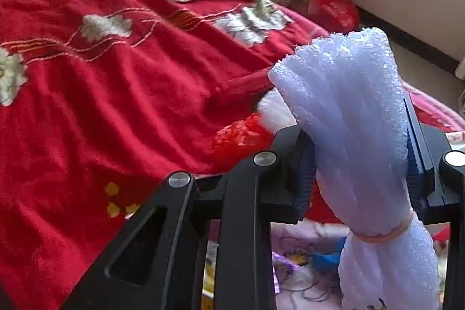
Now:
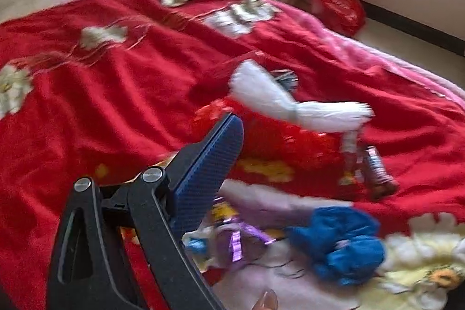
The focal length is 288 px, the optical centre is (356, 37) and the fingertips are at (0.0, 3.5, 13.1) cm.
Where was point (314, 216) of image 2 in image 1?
[338, 244]
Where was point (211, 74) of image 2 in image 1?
[228, 89]
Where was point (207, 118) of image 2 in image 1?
[234, 142]
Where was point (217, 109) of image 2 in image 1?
[242, 133]
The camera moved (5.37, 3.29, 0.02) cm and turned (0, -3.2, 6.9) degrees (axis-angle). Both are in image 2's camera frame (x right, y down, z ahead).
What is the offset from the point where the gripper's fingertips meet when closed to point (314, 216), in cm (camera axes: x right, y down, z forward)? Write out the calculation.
Same point in image 1: (338, 244)
Lens distortion: too large to triangulate
Depth: about 20.4 cm
Right of the camera: about -3.5 cm
Down from the camera: about 14.8 cm
Offset = (right, down, depth) - fingertips = (-3.5, 14.8, 20.4) - (0.0, 3.5, 13.1) = (-3.5, 11.3, 7.3) cm
Is that point where the fingertips would close? no
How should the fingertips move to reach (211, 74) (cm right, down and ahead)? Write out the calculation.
Same point in image 1: (228, 89)
Lens distortion: too large to triangulate
Depth: about 32.2 cm
Right of the camera: about -17.9 cm
Down from the camera: about 4.6 cm
Offset = (right, down, depth) - fingertips = (-17.9, 4.6, 32.2) - (0.0, 3.5, 13.1) = (-17.9, 1.1, 19.1) cm
Is that point where the fingertips would close? no
